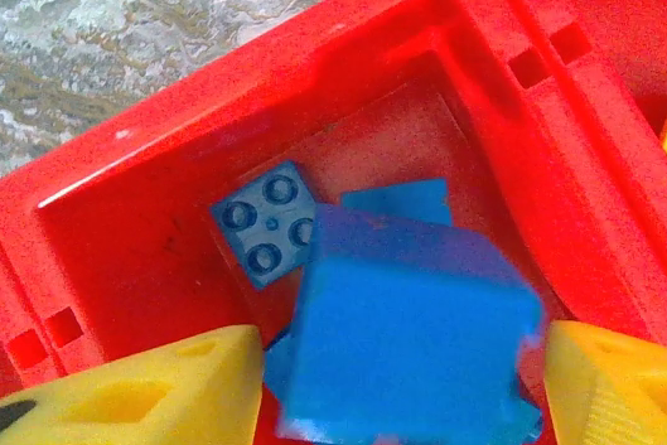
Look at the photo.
Prompt: If you stood behind the camera looking the way it points, which hand would be on the side of the red tray at (510, 62): left or right?
Response: right

Prompt: If you had to point to where the red tray at (510, 62) isn't, would you point right or left of centre?
Response: left

